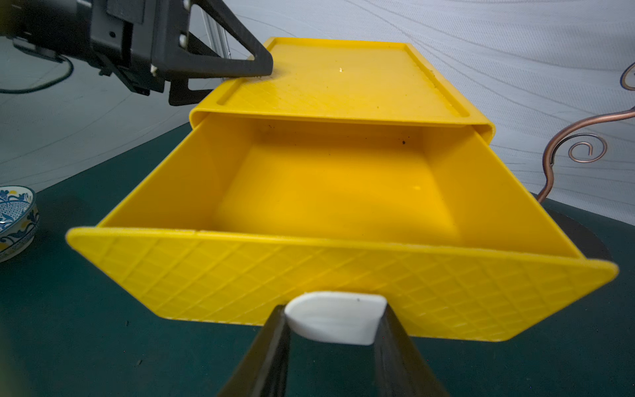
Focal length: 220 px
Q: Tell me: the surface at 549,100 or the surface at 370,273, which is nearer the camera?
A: The surface at 370,273
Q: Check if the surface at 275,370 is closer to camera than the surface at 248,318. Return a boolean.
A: True
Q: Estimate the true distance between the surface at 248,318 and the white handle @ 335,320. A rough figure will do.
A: ~0.04 m
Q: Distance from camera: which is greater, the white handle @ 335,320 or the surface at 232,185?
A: The surface at 232,185
